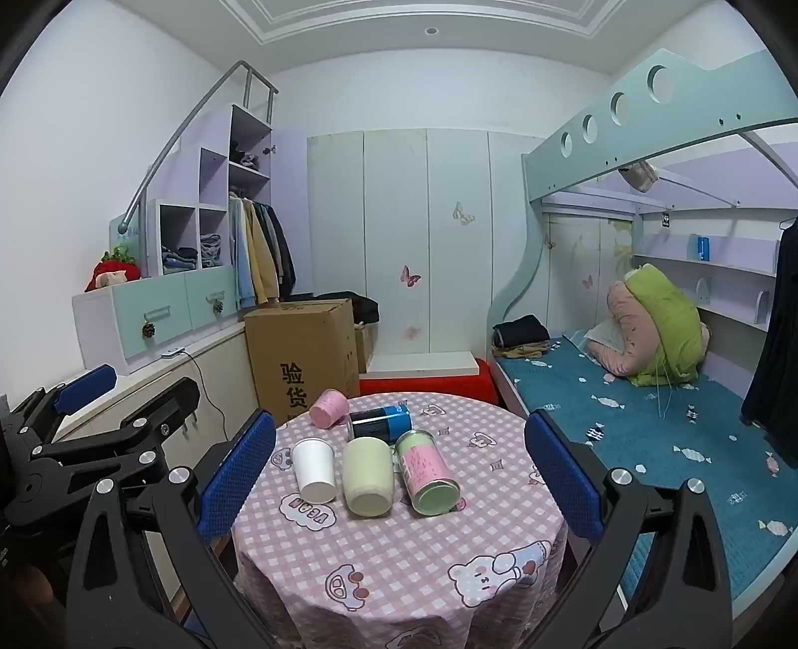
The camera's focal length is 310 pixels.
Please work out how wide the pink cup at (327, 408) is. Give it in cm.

To fit around the pink cup at (327, 408), the fingers should spread 6.4 cm.

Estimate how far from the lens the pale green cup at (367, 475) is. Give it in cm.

The camera sees the pale green cup at (367, 475) at a depth of 37.7 cm.

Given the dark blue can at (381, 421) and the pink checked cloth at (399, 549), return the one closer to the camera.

In the comparison between the dark blue can at (381, 421) and the pink checked cloth at (399, 549), the closer to the camera is the pink checked cloth.

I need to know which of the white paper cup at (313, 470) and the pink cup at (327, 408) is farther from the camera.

Of the white paper cup at (313, 470) and the pink cup at (327, 408), the one sitting further away is the pink cup.

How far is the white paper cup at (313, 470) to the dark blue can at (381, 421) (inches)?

Straight-line distance, the white paper cup at (313, 470) to the dark blue can at (381, 421): 6.6 in.

